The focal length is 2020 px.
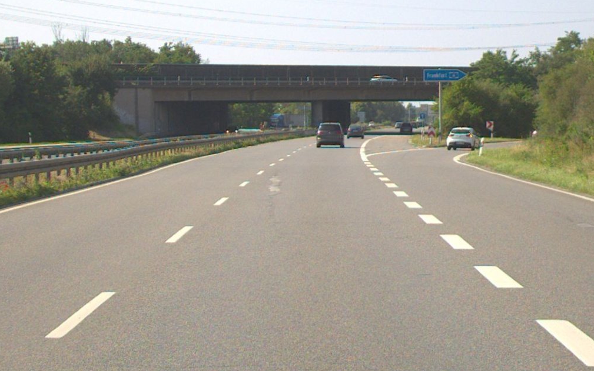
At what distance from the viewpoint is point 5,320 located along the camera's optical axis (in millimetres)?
15265

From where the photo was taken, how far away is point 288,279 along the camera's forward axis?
19643 mm

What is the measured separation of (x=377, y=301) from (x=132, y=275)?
328 centimetres

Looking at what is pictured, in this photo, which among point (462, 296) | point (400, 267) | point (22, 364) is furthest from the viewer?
point (400, 267)

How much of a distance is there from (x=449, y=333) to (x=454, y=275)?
5659 millimetres

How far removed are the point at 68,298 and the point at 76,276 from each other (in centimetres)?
232

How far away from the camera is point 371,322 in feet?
50.8

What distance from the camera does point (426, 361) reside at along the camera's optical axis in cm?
1290

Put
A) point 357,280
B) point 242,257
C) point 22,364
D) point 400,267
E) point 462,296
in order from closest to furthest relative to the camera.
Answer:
point 22,364, point 462,296, point 357,280, point 400,267, point 242,257

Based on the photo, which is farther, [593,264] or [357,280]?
[593,264]

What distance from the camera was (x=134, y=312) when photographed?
16048mm

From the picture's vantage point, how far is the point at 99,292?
17.9 meters

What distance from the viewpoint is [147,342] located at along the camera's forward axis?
13.9 meters

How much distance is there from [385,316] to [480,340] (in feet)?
6.16

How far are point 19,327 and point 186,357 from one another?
2182 mm

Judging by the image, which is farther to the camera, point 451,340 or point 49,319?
point 49,319

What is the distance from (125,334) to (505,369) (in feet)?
10.3

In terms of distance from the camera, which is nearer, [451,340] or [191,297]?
[451,340]

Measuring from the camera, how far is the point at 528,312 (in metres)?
16.4

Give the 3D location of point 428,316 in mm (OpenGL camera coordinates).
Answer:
(1041, -1030, -15967)

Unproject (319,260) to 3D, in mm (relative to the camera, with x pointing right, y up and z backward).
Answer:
(258, -828, -22486)

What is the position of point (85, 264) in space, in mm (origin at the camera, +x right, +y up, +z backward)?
(-2235, -830, -21337)

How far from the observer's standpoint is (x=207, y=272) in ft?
67.6
